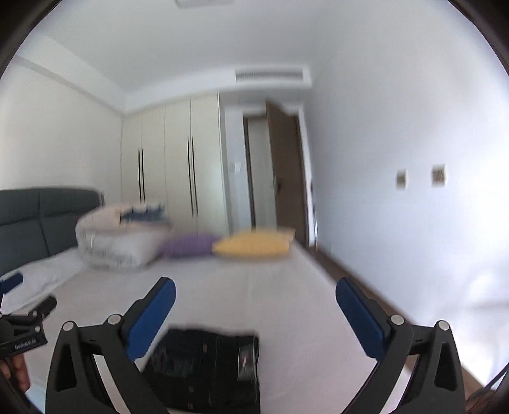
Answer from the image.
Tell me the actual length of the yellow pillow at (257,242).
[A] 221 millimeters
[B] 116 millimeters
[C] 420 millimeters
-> [C] 420 millimeters
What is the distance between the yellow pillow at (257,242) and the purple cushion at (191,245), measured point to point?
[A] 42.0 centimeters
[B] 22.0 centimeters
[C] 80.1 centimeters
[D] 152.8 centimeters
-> [A] 42.0 centimeters
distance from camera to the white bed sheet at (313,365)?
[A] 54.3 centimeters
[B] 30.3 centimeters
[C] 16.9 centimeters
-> [B] 30.3 centimeters
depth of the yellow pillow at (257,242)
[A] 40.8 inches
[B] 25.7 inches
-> [A] 40.8 inches
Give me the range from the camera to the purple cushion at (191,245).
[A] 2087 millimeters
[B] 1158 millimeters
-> [B] 1158 millimeters
